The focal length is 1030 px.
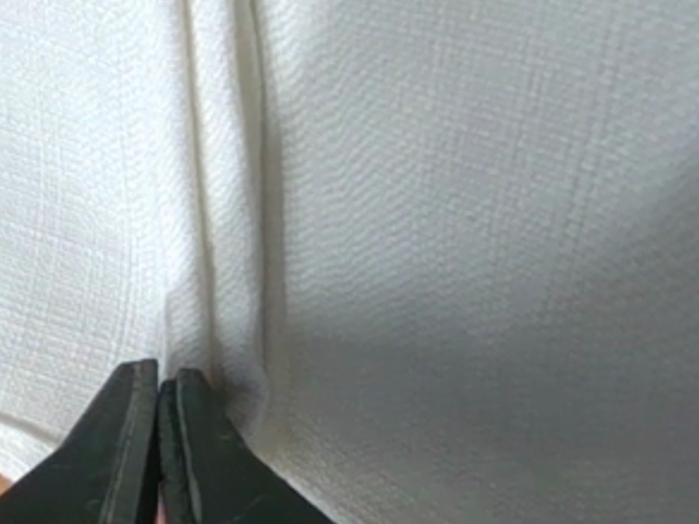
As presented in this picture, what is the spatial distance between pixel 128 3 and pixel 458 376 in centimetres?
6.1

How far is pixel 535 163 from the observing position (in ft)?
0.358

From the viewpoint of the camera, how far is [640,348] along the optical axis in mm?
112

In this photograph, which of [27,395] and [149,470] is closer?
[149,470]

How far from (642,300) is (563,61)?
2.5 centimetres

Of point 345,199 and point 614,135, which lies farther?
point 345,199

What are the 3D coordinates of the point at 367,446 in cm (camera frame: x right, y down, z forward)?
(0.2, 2.5, 14.0)

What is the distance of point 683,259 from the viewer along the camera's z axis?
105mm

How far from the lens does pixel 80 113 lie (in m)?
0.141

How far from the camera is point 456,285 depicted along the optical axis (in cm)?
12.1

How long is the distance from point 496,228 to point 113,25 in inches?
2.18

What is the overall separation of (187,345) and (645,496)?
0.060m

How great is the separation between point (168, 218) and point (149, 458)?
0.039m

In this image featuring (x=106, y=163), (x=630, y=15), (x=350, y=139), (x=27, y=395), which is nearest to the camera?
(x=630, y=15)

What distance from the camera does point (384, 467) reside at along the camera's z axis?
140 millimetres

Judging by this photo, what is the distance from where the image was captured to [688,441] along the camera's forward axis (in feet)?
0.376

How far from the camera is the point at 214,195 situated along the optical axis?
130 millimetres

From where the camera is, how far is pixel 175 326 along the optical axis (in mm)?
142

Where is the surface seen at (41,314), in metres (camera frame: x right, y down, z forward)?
(-0.050, 0.009, 0.161)

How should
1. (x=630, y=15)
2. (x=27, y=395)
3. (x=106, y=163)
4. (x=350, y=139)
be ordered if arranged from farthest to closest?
(x=27, y=395)
(x=106, y=163)
(x=350, y=139)
(x=630, y=15)

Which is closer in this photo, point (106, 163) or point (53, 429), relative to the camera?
point (106, 163)

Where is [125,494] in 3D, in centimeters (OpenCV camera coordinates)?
(-2.1, 2.2, 9.4)
